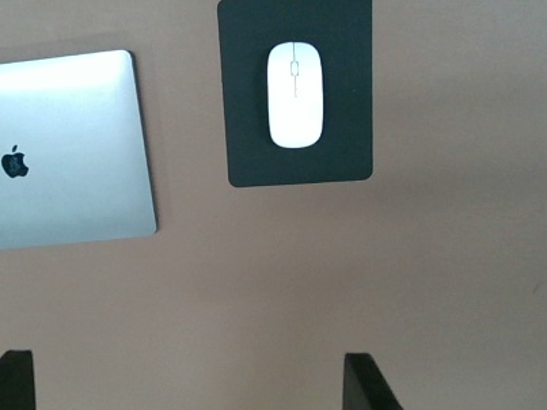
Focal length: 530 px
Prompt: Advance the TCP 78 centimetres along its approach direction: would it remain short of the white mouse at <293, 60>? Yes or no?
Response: No.

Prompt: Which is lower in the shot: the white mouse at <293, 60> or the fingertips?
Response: The fingertips.

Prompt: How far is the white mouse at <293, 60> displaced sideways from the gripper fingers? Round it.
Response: Right by 9 centimetres.

